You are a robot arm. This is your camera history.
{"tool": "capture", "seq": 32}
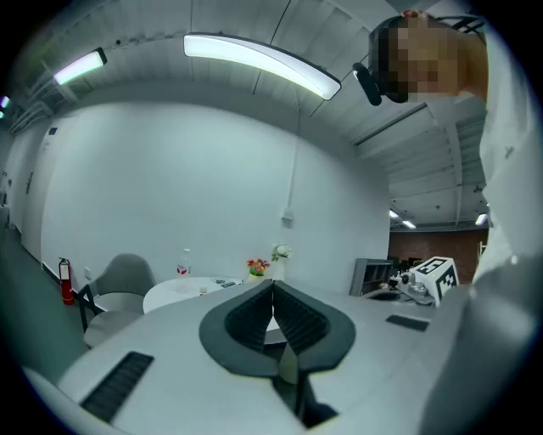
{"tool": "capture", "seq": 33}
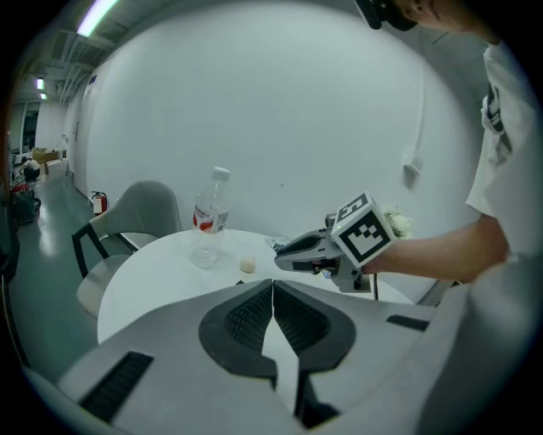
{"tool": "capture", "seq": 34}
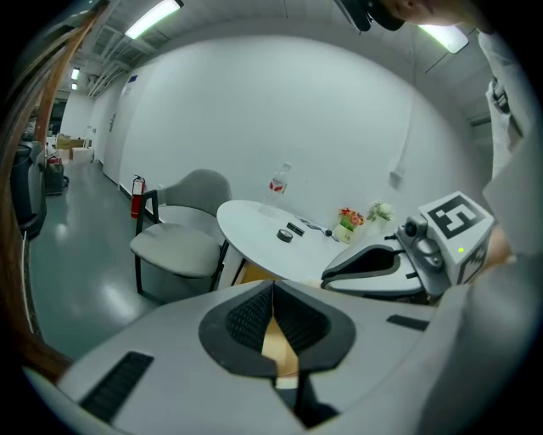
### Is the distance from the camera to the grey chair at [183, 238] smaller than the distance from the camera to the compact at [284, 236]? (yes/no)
no

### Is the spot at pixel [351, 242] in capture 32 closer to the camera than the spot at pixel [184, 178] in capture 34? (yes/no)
no

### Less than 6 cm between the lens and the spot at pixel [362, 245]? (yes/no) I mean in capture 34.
no

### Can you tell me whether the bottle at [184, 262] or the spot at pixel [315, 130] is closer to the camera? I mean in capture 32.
the bottle at [184, 262]

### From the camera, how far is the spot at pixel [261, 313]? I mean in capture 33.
8.1 cm

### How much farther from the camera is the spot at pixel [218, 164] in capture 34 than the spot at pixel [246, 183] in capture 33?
33.2 cm

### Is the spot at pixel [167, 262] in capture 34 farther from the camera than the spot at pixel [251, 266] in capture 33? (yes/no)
yes

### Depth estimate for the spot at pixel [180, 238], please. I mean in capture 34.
61.3 cm

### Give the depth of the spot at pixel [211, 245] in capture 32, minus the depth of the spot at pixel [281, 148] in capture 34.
13.0 cm

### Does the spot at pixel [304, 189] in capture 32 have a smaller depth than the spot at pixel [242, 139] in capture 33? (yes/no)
no

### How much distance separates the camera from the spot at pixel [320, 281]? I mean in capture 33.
39.2 cm

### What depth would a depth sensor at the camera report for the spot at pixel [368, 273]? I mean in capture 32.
126.4 cm

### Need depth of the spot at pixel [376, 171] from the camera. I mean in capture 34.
66.9 cm

